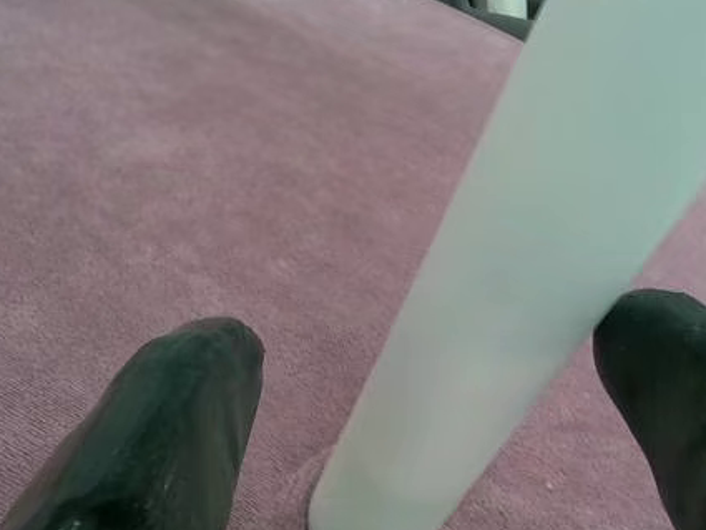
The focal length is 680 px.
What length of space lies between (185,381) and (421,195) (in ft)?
0.844

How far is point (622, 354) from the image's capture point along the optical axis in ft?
0.329

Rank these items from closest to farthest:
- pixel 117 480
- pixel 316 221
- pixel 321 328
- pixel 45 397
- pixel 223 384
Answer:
pixel 117 480, pixel 223 384, pixel 45 397, pixel 321 328, pixel 316 221

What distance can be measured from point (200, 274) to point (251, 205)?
0.055 m

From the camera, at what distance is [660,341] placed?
0.292ft

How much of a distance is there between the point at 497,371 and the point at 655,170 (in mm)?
38

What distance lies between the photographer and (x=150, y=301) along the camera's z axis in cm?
20.0

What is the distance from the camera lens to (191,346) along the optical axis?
0.087m

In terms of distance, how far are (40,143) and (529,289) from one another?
8.60 inches

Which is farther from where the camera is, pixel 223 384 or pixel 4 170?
pixel 4 170

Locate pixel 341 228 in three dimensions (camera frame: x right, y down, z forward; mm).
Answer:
(-4, -15, 274)

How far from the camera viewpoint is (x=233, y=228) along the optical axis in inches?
9.77

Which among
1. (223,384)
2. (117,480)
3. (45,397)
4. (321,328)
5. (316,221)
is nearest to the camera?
(117,480)

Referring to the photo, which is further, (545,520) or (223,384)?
(545,520)

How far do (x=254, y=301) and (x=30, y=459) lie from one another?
0.283ft

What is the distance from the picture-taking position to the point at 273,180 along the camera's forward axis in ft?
0.947

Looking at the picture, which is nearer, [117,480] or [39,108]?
[117,480]

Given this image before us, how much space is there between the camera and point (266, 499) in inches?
6.12

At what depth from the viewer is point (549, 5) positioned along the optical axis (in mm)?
87

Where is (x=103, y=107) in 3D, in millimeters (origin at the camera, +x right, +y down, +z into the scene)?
(-106, -67, 294)

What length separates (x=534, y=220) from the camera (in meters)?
0.089

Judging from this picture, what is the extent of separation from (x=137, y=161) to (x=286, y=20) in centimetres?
27.3

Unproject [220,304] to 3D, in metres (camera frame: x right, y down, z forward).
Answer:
(-0.041, 0.012, 0.210)
